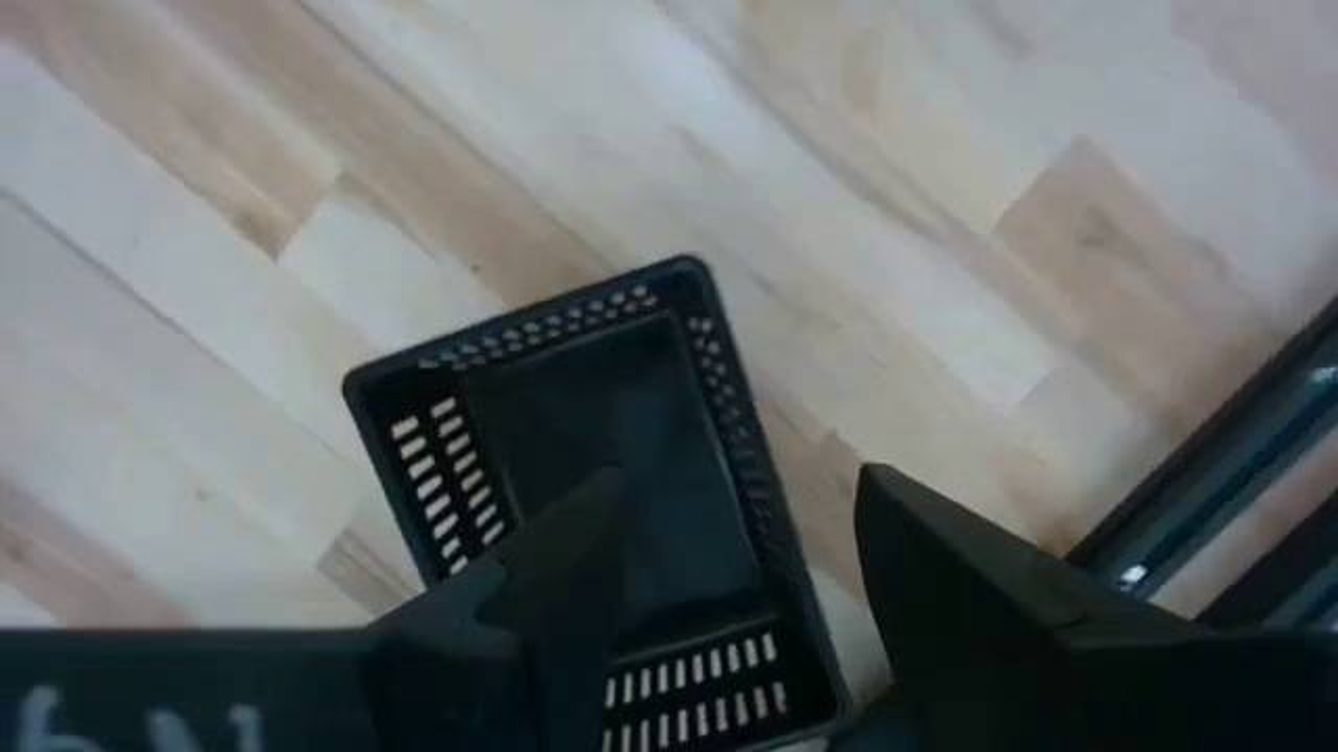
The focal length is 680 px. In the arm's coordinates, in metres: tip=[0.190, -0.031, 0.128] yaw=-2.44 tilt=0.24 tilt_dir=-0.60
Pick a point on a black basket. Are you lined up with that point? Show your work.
Black basket: at (592, 383)
Going straight down, the gripper lands at: (733, 401)
Gap right in the image: about -0.052 m
Gap up in the image: about -0.002 m
Image right, in the arm's axes = (cos(yaw), sin(yaw)) = (cos(-2.44), sin(-2.44)) = (-0.764, -0.645)
Image up, in the arm's axes = (-sin(yaw), cos(yaw)) = (0.645, -0.764)
Move = gap right * image right + gap up * image up = -0.052 * (-0.764, -0.645) + (-0.002) * (0.645, -0.764) = (0.038, 0.035) m
New position = tip + move = (0.190, -0.031) + (0.038, 0.035) = (0.228, 0.004) m
Distance to move = sqrt(0.038^2 + 0.035^2) = 0.052 m
Lined up (within 0.02 m)? 0.052 >= 0.02, so no
